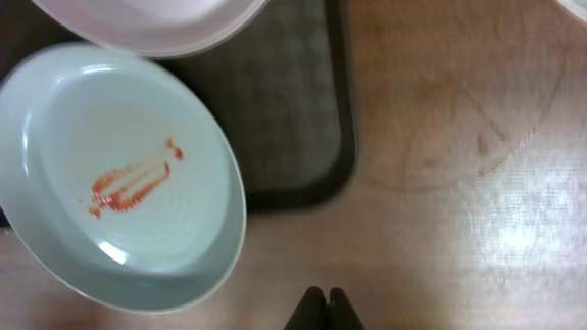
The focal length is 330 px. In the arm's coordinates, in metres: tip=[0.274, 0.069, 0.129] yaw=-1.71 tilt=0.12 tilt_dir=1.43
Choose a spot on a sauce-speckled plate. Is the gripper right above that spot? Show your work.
Sauce-speckled plate: at (124, 197)
Spot straight below the gripper: (350, 149)
Offset right in the image: about -0.170 m
Offset up in the image: about -0.044 m
Image right, in the arm's axes = (cos(yaw), sin(yaw)) = (cos(-1.71), sin(-1.71)) = (-0.139, -0.990)
Image up, in the arm's axes = (-sin(yaw), cos(yaw)) = (0.990, -0.139)
Move = offset right * image right + offset up * image up = -0.170 * (-0.139, -0.990) + (-0.044) * (0.990, -0.139) = (-0.020, 0.174) m
Goal = tip + move = (0.274, 0.069) + (-0.020, 0.174) = (0.254, 0.243) m
Distance to move = sqrt((-0.020)^2 + 0.174^2) = 0.175 m
Lined up (within 0.02 m)? 0.175 >= 0.02, so no
